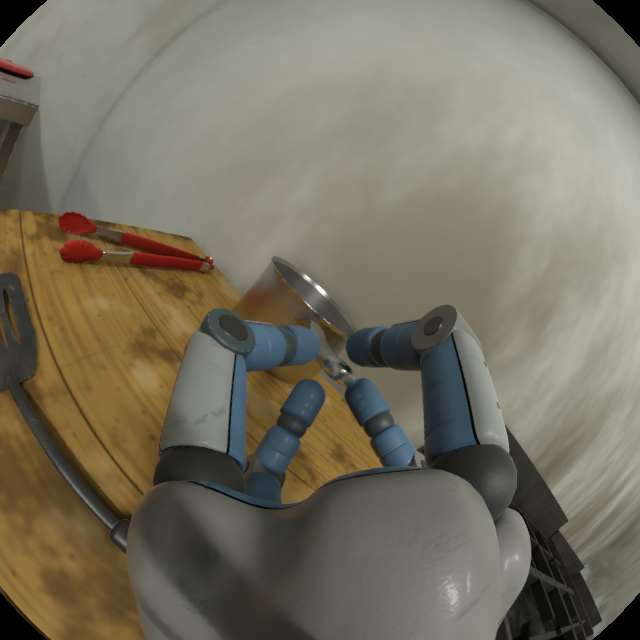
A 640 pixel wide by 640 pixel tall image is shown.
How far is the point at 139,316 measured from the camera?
0.719 feet

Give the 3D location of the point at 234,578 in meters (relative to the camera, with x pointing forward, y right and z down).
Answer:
(0.022, -0.013, 0.038)

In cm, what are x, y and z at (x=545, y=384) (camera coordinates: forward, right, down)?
(40.0, 51.1, 14.6)

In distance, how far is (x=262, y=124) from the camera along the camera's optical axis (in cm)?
44.6

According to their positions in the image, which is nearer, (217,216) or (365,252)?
(365,252)

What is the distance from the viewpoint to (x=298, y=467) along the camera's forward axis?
0.765 feet

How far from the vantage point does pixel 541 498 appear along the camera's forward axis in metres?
0.395

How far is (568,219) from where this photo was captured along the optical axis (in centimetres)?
33.9

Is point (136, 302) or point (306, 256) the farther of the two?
point (306, 256)

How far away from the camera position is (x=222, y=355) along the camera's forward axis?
7.2 centimetres

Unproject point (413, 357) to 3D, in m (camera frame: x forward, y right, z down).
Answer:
(0.091, 0.035, 0.014)

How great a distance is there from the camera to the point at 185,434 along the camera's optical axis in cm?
4.7

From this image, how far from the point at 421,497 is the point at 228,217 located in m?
0.565

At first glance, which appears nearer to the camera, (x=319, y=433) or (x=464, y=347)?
(x=464, y=347)

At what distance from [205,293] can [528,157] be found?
0.714m

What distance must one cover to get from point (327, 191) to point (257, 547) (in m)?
0.504

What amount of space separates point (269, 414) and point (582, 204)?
0.782m

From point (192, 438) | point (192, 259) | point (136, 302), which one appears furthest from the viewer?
point (192, 259)

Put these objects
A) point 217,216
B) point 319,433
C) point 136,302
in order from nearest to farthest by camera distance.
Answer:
1. point 136,302
2. point 319,433
3. point 217,216

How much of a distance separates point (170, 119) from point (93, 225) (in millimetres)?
574

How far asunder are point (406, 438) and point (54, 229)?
40.3 centimetres

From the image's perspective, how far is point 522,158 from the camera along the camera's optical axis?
34.5 cm

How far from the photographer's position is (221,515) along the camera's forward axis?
0.032 meters
